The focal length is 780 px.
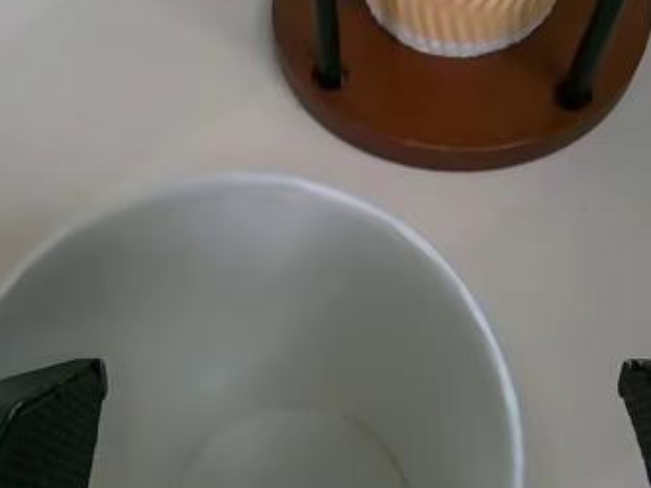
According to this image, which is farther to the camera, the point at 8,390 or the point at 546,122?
the point at 546,122

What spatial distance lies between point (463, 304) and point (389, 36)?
0.151 m

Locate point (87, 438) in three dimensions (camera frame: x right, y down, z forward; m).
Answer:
(-0.030, 0.024, 0.093)

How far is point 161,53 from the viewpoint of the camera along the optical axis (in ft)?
0.805

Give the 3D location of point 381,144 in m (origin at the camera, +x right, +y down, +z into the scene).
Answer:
(0.015, -0.027, 0.220)

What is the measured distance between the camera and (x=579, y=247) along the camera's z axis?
0.209 meters

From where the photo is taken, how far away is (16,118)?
238 mm

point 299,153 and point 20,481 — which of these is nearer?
point 20,481

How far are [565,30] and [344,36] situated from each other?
2.48 inches

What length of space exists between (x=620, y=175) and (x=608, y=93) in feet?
0.075

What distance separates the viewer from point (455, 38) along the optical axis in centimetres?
22.3

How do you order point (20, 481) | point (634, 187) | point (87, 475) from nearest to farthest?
point (20, 481), point (87, 475), point (634, 187)

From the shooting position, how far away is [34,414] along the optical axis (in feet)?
0.247

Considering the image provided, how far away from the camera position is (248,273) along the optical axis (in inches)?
4.90

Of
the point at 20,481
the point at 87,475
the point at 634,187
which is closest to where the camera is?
the point at 20,481

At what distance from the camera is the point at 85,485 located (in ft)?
0.301

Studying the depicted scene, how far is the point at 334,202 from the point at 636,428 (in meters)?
0.050

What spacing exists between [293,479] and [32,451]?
11.0 centimetres

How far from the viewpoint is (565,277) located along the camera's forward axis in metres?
0.205

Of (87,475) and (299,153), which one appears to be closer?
(87,475)

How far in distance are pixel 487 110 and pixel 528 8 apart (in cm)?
2.9

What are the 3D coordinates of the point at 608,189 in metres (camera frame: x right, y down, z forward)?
(0.076, -0.014, 0.216)

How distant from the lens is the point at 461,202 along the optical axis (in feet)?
0.708
